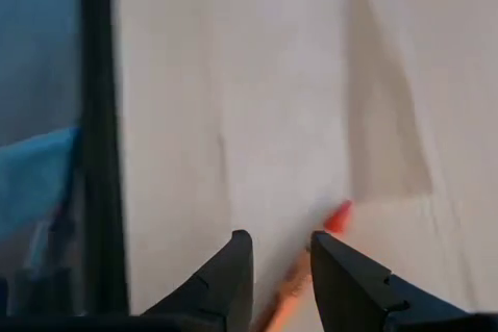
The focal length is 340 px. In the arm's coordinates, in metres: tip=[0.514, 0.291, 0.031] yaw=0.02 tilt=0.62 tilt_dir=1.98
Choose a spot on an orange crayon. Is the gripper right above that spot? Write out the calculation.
Orange crayon: at (302, 273)
Where the gripper would land: (298, 246)
Gap right in the picture: about 0.001 m
Gap up in the picture: about -0.010 m
Picture right, in the arm's axes = (cos(yaw), sin(yaw)) = (cos(0.02), sin(0.02)) = (1.000, 0.020)
Picture up, in the arm's axes = (-sin(yaw), cos(yaw)) = (-0.020, 1.000)
Move = gap right * picture right + gap up * picture up = 0.001 * (1.000, 0.020) + (-0.010) * (-0.020, 1.000) = (0.001, -0.010) m
Target = tip + move = (0.514, 0.291) + (0.001, -0.010) = (0.515, 0.281) m
Distance to move = sqrt(0.001^2 + (-0.010)^2) = 0.010 m
Lined up (within 0.02 m)? 0.010 < 0.02, so yes
